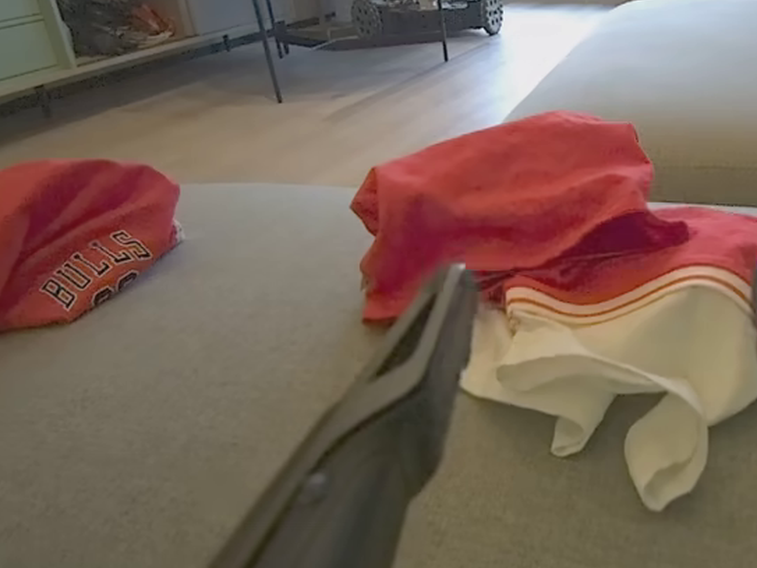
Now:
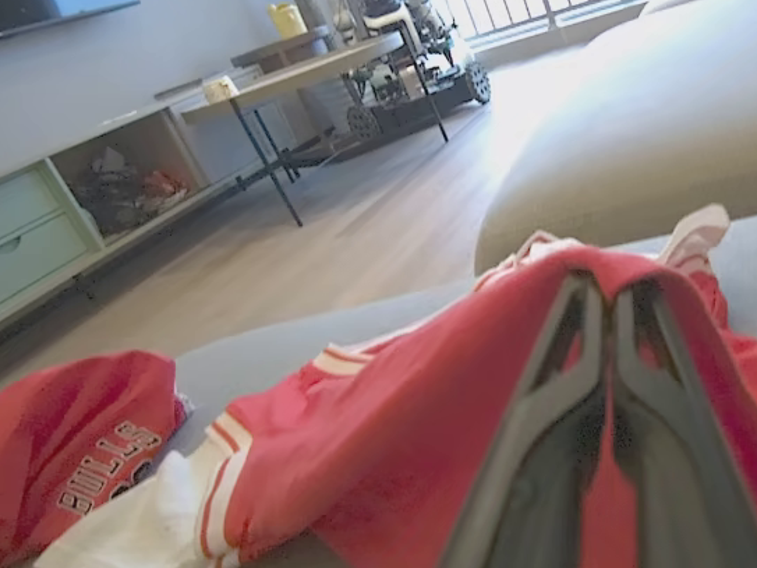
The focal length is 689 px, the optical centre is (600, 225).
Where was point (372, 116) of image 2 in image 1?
[377, 14]
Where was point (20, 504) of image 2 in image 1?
[7, 279]
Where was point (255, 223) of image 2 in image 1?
[233, 87]
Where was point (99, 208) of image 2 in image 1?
[79, 26]
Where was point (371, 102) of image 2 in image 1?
[379, 0]
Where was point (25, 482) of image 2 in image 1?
[16, 259]
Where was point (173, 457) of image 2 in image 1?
[169, 274]
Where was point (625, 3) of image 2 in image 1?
out of view
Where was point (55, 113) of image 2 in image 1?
out of view
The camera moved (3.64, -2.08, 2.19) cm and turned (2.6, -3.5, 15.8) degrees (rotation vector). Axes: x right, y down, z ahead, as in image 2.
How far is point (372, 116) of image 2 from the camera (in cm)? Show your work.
Same point in image 1: (377, 14)
Lens distortion: small
With the camera's turn undone = (377, 14) rotated by (-2.6, 3.5, -15.8) degrees = (381, 112)
Parallax in x = 381 - 372 = 9 px, too small to triangulate
Depth by eye ≈ 314.5 cm
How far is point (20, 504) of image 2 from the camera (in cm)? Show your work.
Same point in image 1: (7, 279)
Lens distortion: too large to triangulate
Depth by eye ≈ 37.6 cm
